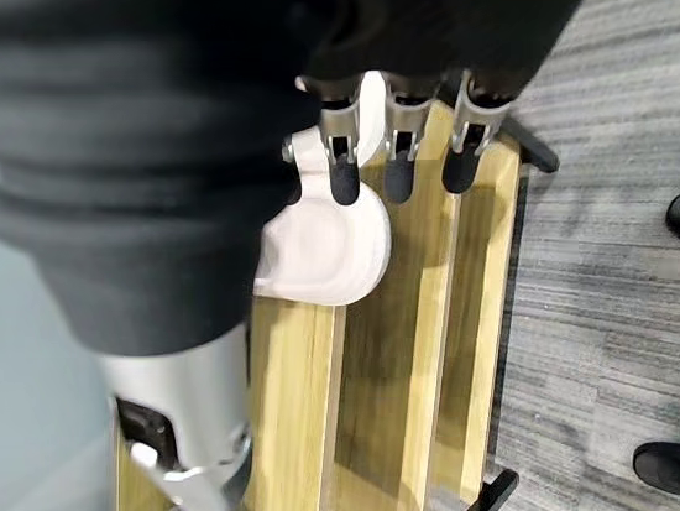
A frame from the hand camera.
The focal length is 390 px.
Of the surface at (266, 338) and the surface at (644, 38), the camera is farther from the surface at (644, 38).
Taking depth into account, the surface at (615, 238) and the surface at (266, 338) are 19.4in apart.
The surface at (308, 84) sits 3.2in from the camera.
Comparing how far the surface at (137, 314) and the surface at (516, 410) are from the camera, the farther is the surface at (516, 410).
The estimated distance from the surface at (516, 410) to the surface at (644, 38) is 21.6in.
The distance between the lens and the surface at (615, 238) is 21.5in.
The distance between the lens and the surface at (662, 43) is 20.6in.
